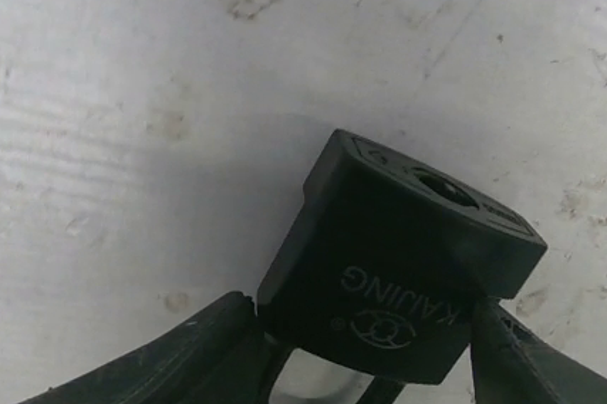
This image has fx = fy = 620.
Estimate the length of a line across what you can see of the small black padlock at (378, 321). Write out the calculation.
Real size ≈ 5.1 cm
Edge pixels: (272, 266), (455, 361)
Size in the image = √((455 - 272)² + (361 - 266)²) = 206 px
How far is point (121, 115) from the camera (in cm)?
13.8
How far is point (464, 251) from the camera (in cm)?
13.8
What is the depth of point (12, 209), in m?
0.142
